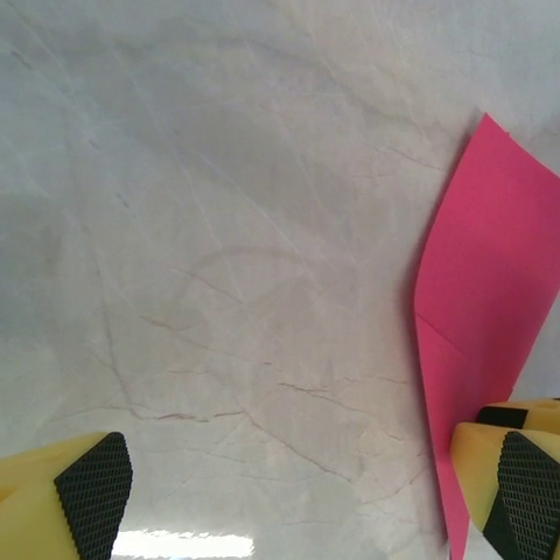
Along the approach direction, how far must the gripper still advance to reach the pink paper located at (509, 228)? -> 14.3 cm
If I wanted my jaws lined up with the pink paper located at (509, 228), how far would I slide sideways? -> 9.7 cm right
